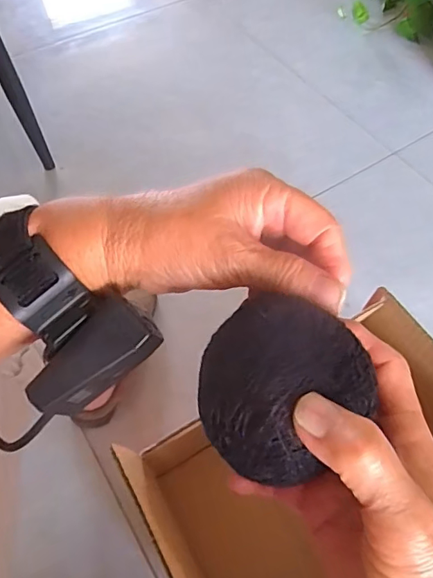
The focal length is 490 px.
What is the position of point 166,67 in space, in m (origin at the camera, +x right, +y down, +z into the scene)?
(-0.129, -0.571, 1.227)

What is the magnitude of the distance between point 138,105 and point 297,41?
445mm

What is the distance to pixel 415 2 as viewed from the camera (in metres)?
1.25

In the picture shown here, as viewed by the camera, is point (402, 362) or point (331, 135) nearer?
point (402, 362)

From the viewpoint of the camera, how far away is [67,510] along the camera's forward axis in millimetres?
728

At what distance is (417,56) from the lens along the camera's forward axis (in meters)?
1.21

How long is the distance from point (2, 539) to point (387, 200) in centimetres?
83.4

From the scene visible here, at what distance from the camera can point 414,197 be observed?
3.166ft

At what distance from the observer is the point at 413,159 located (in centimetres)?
102.6

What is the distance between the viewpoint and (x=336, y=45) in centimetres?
120.7

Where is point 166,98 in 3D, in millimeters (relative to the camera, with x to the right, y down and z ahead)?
(-127, -485, 1213)

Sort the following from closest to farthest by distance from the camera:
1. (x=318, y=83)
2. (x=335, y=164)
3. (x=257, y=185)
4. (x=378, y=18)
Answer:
(x=257, y=185) < (x=335, y=164) < (x=318, y=83) < (x=378, y=18)

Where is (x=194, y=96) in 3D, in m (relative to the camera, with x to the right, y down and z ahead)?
(-0.055, -0.486, 1.205)

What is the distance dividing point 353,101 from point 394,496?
42.24 inches

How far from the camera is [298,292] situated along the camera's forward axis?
243 mm

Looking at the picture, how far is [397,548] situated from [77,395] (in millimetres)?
166

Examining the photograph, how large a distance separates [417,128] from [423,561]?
1.08 metres

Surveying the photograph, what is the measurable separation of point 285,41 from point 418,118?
403mm

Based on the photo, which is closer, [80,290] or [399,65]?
[80,290]

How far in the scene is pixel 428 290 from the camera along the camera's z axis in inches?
34.02

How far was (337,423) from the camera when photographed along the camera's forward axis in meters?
0.20

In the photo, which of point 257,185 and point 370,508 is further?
point 257,185

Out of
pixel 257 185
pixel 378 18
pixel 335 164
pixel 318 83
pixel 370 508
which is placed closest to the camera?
pixel 370 508
